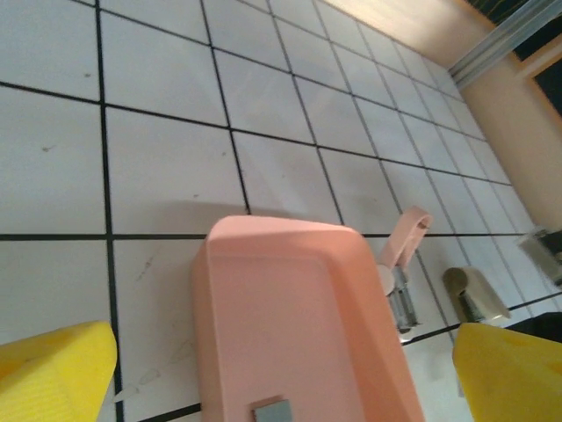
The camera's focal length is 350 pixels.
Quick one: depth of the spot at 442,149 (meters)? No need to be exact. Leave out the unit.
0.54
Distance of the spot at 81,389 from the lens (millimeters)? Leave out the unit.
80
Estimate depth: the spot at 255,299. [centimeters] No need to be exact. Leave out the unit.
23
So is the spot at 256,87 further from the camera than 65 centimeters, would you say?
no
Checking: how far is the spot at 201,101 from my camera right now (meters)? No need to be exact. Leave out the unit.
0.29
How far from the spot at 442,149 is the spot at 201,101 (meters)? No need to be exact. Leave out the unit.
0.40
